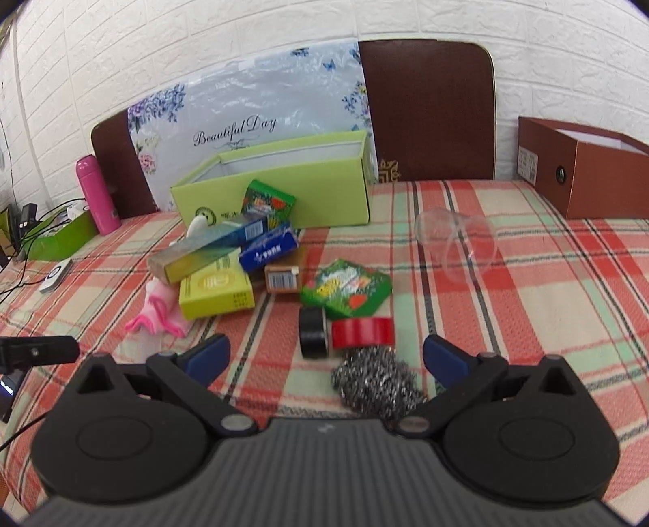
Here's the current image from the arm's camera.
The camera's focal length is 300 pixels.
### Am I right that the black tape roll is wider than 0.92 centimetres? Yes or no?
Yes.

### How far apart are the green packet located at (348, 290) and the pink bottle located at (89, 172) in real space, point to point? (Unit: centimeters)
64.8 centimetres.

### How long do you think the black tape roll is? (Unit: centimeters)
4.0 centimetres.

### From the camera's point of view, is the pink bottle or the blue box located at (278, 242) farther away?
The pink bottle.

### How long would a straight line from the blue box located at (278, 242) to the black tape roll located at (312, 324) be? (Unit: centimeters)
8.3 centimetres.

